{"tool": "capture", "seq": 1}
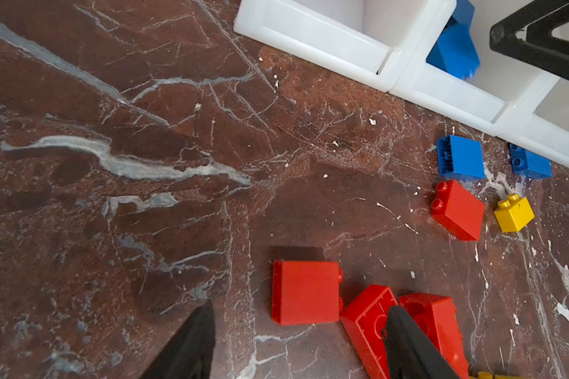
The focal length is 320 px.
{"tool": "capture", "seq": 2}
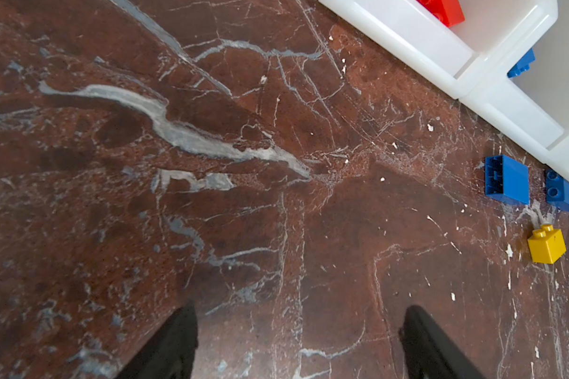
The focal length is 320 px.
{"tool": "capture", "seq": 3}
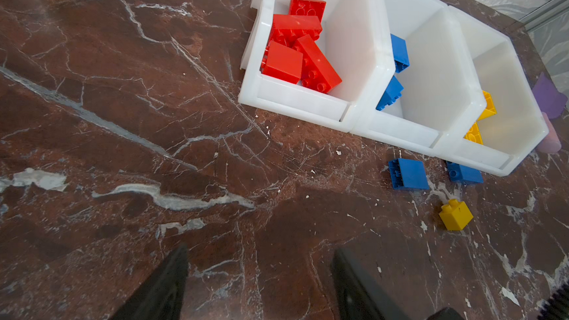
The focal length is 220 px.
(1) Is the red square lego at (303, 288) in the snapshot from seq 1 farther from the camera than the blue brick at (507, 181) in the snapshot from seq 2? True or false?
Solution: false
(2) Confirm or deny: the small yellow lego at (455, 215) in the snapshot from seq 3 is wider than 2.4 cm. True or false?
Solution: true
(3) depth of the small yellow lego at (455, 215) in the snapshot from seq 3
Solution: 25.7 cm
